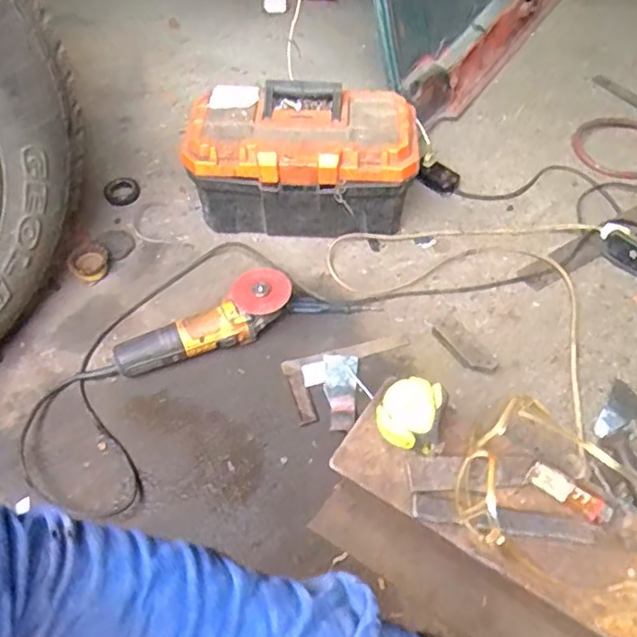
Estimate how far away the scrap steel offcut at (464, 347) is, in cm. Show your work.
Edges: (436, 319), (491, 373)
Real size ≈ 12.3 cm
Size in the image = √((491 - 436)² + (373 - 319)²) = 77 px
Focal length ≈ 600 px
Depth = focal length × real size / size in the image = 600 × 12.3 / 77 = 95.8 cm
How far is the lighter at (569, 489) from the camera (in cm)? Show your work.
Edges: (530, 468), (610, 520)
Real size ≈ 8.8 cm
Size in the image = √((610 - 530)² + (520 - 468)²) = 95 px
Depth = focal length × real size / size in the image = 600 × 8.8 / 95 = 55.6 cm
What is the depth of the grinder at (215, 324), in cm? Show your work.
Edges: (125, 376), (292, 282)
Real size ≈ 29.9 cm
Size in the image = √((292 - 125)² + (376 - 282)²) = 192 px
Depth = focal length × real size / size in the image = 600 × 29.9 / 192 = 93.4 cm
